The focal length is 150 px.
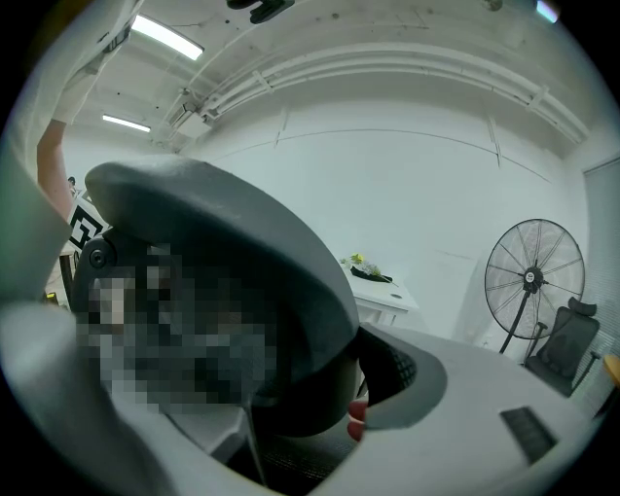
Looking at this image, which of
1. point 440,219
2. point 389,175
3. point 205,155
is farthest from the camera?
point 205,155

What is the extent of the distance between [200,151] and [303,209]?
3.641 metres

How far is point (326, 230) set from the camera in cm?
149.0

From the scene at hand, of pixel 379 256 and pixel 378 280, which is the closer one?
pixel 378 280

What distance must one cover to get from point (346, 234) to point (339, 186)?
20.29 inches

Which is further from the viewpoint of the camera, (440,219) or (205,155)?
(205,155)

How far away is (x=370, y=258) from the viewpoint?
1315 mm

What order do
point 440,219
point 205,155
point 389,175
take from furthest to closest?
point 205,155, point 389,175, point 440,219

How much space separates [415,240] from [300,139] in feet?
5.832

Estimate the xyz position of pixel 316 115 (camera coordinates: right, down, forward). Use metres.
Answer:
(0.090, -1.770, 1.568)

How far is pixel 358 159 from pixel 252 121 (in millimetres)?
2179

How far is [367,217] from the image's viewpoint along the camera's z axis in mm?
1327

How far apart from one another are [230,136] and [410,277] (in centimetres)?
370.5

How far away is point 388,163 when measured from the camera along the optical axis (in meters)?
1.238

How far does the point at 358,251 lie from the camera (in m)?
1.358

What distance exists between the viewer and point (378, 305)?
0.778 meters

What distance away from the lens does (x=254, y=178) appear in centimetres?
193.2

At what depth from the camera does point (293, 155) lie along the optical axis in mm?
1677

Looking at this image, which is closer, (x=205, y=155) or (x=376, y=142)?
(x=376, y=142)

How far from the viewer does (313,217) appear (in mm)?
1549

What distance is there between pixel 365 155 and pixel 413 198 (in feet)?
2.158

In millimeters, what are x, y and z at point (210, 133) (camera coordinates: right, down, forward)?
(-2479, -2854, 2708)

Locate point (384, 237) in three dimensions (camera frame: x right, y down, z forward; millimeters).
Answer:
(686, -93, 1263)
